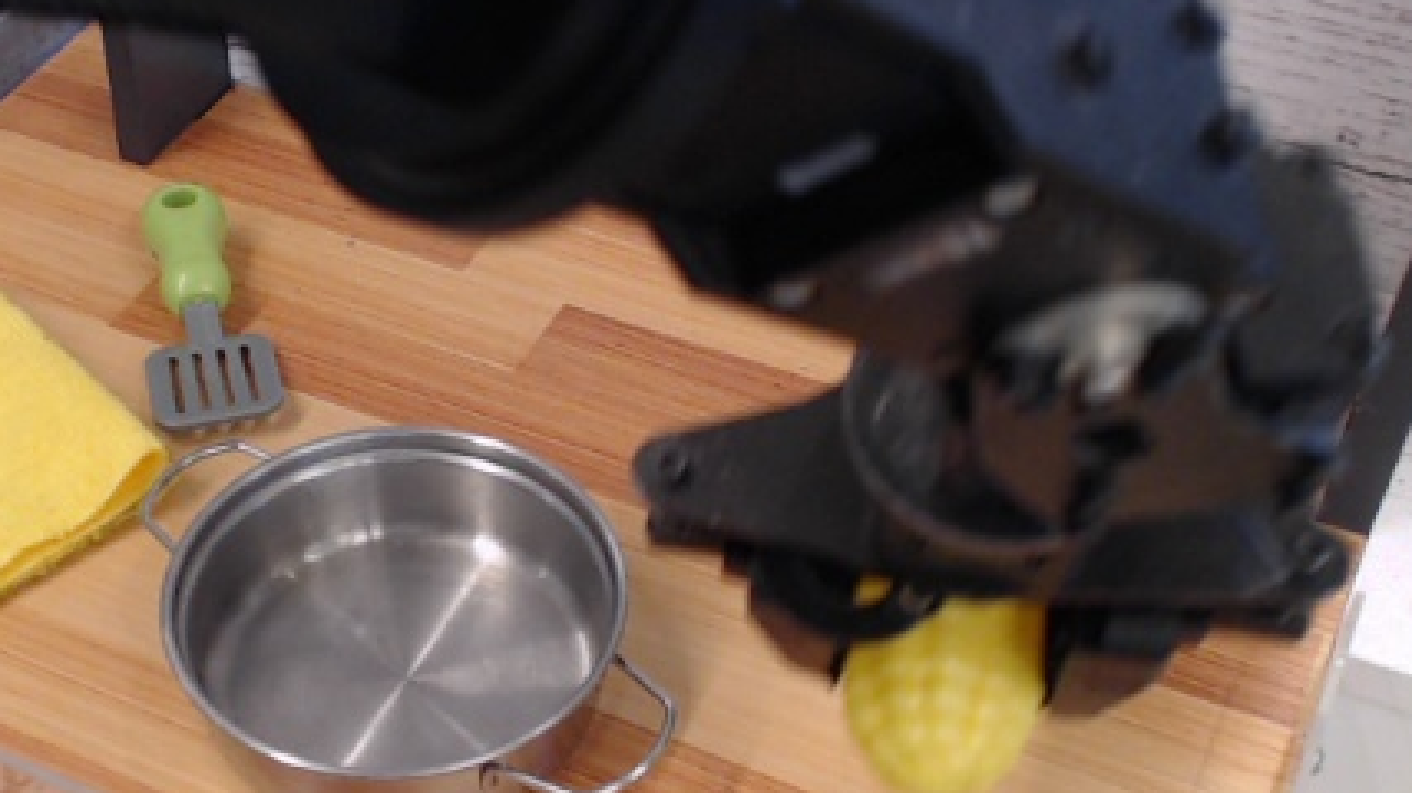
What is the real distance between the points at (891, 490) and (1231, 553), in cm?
6.8
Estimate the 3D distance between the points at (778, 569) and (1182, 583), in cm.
6.0
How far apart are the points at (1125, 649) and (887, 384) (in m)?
0.073
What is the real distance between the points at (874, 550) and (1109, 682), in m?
0.054
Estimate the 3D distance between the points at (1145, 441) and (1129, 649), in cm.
10.7
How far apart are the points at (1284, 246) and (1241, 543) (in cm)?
8.0
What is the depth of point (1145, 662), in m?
0.303
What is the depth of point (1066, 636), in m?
0.310
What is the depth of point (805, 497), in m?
0.301
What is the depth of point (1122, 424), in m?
0.197
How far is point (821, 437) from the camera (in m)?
0.303
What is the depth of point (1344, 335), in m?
0.216
